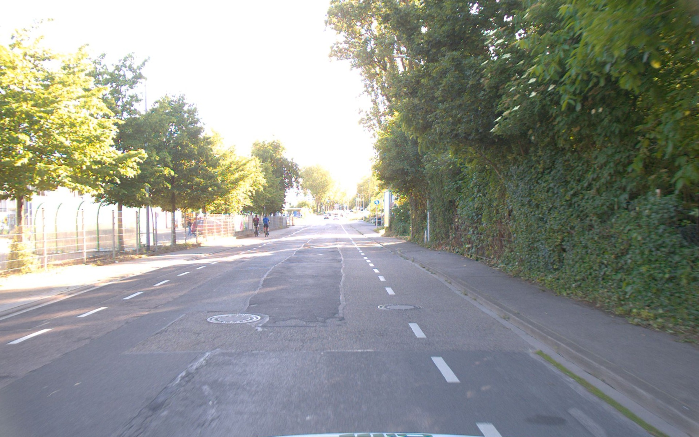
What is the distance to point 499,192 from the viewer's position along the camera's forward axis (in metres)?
15.7

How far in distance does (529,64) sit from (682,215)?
3464mm

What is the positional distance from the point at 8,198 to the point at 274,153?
212 ft

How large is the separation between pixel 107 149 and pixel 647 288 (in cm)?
1402

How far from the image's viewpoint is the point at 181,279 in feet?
46.4

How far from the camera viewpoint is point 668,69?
812 cm

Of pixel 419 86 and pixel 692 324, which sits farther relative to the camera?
pixel 419 86

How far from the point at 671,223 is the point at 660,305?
1.05 m

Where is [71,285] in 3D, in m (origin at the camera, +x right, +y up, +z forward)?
(-6.48, -1.53, 13.42)

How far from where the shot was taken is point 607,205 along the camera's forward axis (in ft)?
31.6

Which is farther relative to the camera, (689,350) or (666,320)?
(666,320)

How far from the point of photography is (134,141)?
23391mm

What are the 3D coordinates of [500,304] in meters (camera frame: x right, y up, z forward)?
(2.35, -1.38, 9.52)

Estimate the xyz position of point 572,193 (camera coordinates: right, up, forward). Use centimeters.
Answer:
(402, 37, 1090)

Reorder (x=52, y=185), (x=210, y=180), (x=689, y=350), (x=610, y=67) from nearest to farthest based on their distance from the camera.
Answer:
(x=689, y=350), (x=610, y=67), (x=52, y=185), (x=210, y=180)

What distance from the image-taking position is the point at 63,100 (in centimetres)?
1470

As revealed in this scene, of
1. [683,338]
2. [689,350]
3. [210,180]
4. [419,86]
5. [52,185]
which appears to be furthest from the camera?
[210,180]

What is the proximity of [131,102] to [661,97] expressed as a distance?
20.1 meters

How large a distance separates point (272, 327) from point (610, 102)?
574 centimetres

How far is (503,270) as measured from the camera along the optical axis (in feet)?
46.4

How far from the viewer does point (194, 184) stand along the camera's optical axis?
29719 mm

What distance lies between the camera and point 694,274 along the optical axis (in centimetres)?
725

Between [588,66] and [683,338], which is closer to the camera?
[683,338]
